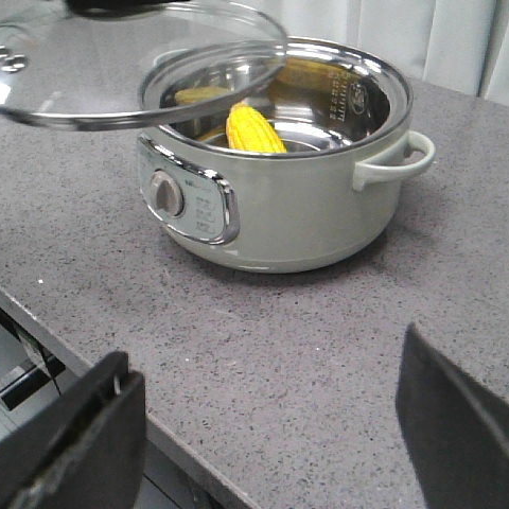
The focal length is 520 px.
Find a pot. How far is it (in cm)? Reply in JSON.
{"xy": [297, 211], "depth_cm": 40.3}
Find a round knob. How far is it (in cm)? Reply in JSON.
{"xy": [165, 191], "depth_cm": 41.8}
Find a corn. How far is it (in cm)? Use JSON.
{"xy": [250, 133], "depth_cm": 48.4}
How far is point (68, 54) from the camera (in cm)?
39.6
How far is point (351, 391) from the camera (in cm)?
38.1
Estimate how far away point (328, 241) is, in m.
0.430
